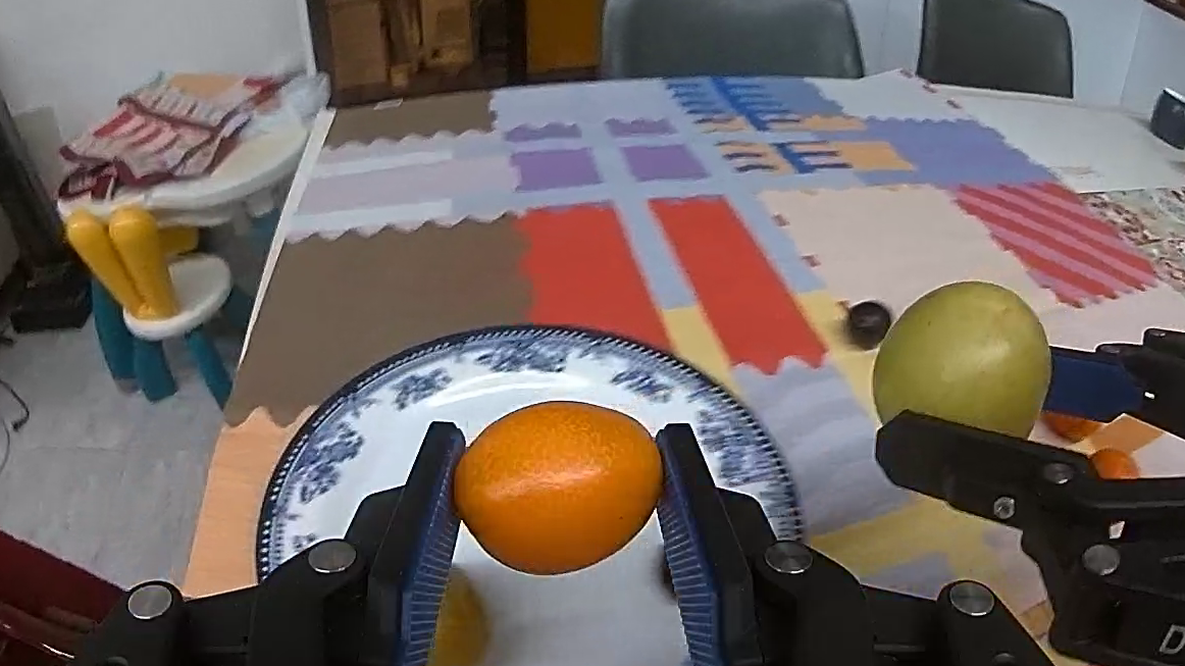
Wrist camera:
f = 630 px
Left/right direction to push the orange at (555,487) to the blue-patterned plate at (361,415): left.
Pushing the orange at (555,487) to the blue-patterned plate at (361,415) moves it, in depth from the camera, farther
